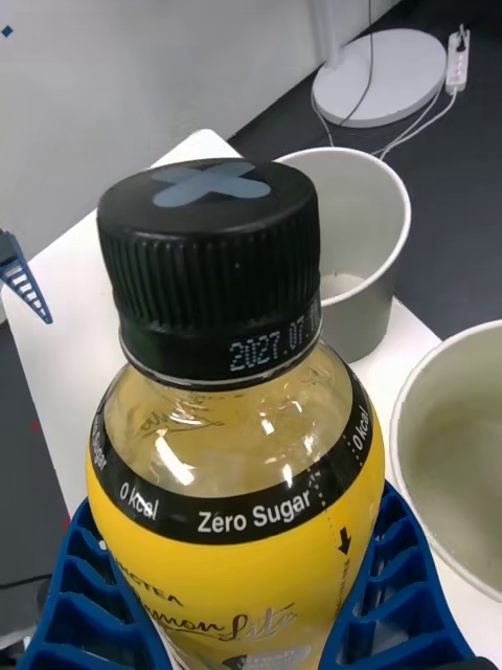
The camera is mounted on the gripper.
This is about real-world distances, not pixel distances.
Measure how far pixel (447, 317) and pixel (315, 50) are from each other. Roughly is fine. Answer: about 1.5 meters
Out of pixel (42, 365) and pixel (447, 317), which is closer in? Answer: pixel (42, 365)
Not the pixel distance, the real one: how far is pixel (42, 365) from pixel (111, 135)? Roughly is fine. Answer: about 1.3 meters
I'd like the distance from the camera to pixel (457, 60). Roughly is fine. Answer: about 1.7 meters
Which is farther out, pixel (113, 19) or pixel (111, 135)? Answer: pixel (111, 135)
